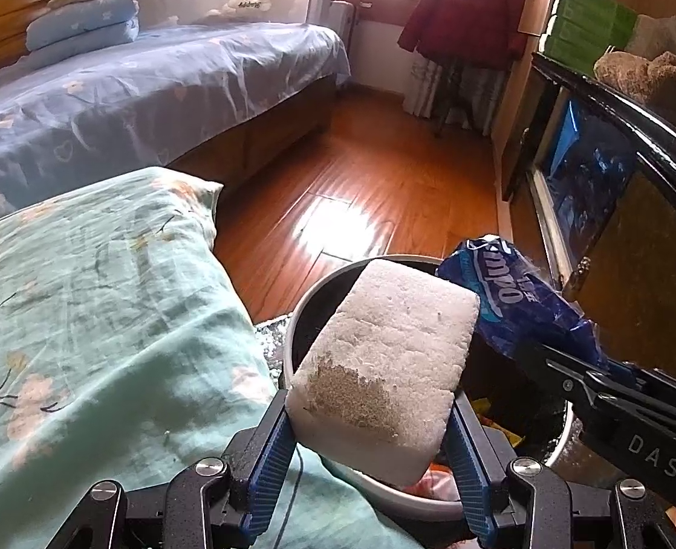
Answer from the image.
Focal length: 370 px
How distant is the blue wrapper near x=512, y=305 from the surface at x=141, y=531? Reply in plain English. The straight-line distance between the surface at x=141, y=531 and the blue wrapper near x=512, y=305 is 17.2 cm.
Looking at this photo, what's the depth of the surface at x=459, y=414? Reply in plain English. The image puts the surface at x=459, y=414 at a depth of 9.6 cm.
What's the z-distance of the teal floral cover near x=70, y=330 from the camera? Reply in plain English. The teal floral cover near x=70, y=330 appears at a camera distance of 18.8 cm.
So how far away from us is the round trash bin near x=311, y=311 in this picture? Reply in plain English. The image puts the round trash bin near x=311, y=311 at a depth of 25.3 cm.
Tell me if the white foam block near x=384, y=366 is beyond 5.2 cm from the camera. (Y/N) Y
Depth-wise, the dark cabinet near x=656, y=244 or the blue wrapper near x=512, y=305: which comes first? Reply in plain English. Comparing how far the dark cabinet near x=656, y=244 and the blue wrapper near x=512, y=305 are from the camera, the nearer is the blue wrapper.
